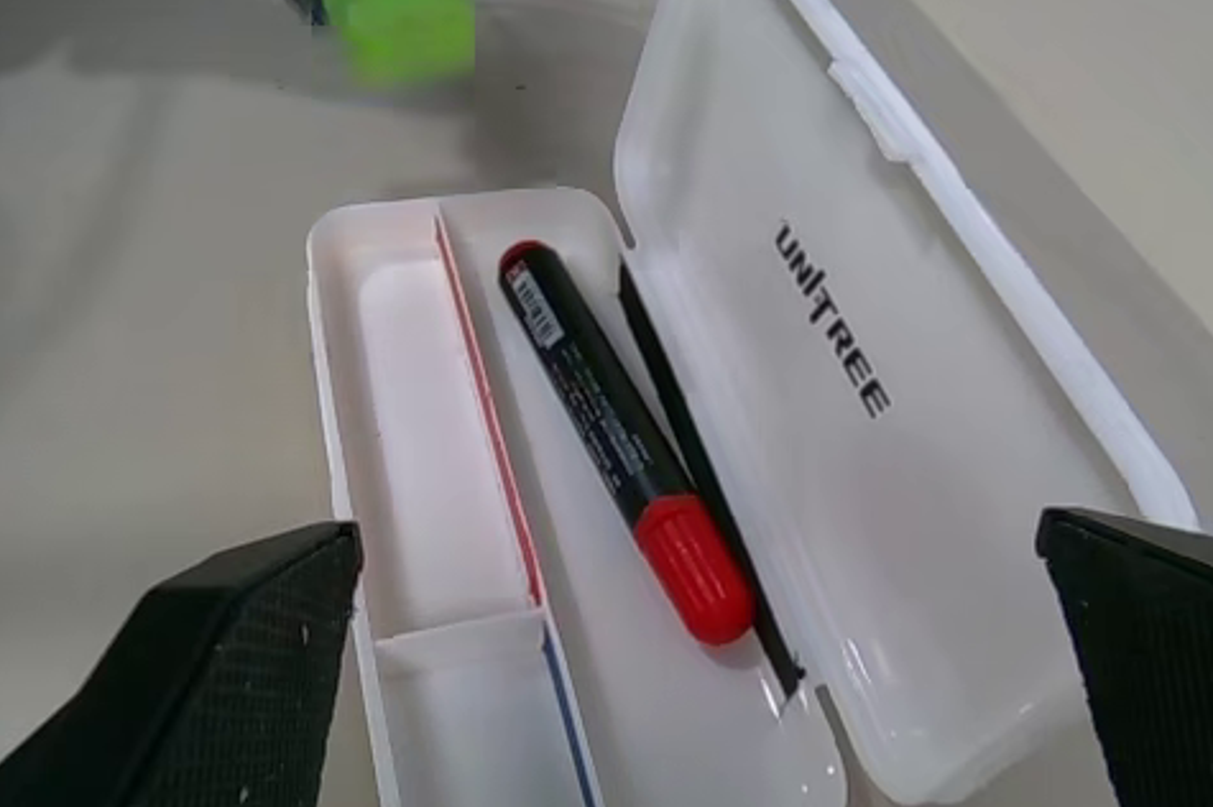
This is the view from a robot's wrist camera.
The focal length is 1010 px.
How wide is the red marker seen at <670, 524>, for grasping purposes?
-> 1.7 centimetres
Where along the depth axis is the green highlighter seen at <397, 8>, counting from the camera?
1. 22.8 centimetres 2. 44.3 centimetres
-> 1
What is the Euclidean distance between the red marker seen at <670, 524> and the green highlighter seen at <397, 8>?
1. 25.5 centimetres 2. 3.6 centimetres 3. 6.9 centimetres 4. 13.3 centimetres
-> 4
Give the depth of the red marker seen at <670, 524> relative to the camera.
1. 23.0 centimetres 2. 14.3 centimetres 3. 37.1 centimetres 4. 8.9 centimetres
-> 1
